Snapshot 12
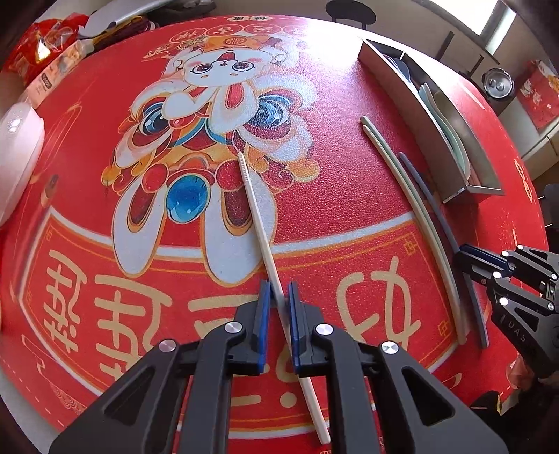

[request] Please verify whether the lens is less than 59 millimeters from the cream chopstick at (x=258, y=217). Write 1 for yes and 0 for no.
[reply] 0
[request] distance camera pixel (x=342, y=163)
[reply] 166 millimeters
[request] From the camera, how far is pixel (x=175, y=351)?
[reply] 62 millimeters
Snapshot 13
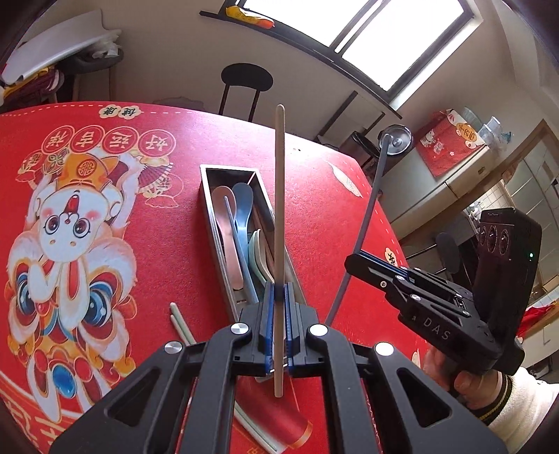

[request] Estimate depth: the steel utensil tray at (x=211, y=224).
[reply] 249 millimeters
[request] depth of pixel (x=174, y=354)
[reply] 62 millimeters
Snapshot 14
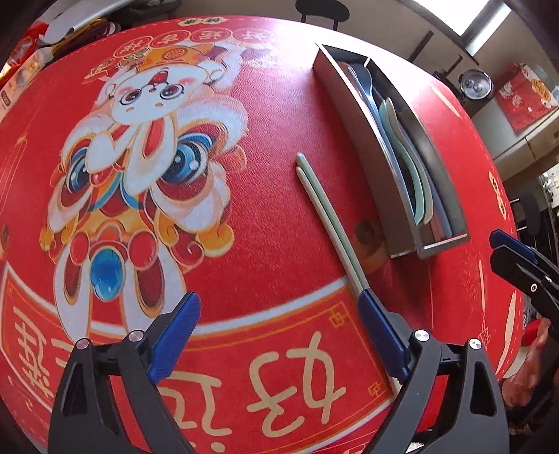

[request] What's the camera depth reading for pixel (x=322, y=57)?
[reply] 201 millimeters
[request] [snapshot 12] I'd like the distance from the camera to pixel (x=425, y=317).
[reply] 130 millimeters
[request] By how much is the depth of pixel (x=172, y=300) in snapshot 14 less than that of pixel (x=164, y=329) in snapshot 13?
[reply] 69 millimeters
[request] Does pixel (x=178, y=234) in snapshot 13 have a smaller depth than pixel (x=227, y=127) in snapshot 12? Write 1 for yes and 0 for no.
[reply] 0
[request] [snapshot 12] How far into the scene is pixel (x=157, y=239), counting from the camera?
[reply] 135 millimeters
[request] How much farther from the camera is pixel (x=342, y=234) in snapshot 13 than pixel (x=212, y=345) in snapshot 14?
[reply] 307 millimeters
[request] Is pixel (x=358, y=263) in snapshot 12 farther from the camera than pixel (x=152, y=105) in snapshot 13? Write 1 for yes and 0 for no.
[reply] 0
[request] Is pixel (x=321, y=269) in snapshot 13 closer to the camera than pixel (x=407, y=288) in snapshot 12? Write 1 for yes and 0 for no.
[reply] 0
